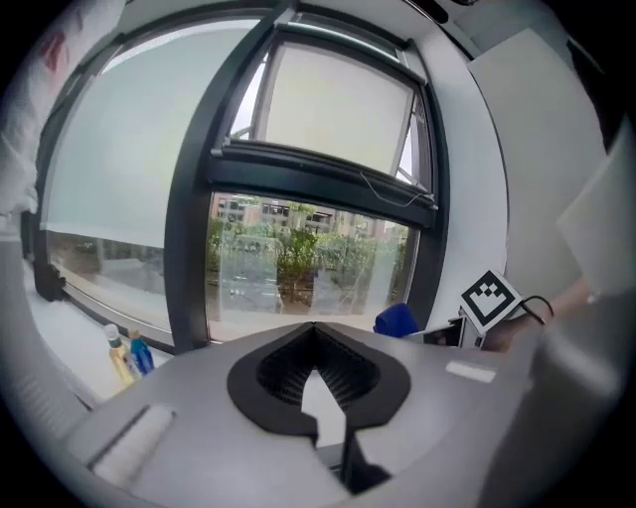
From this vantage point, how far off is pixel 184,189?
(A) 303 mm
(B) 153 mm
A
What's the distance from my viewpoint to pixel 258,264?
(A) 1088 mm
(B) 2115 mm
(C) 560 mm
C
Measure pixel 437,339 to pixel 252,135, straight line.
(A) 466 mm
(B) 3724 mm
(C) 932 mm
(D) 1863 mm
C
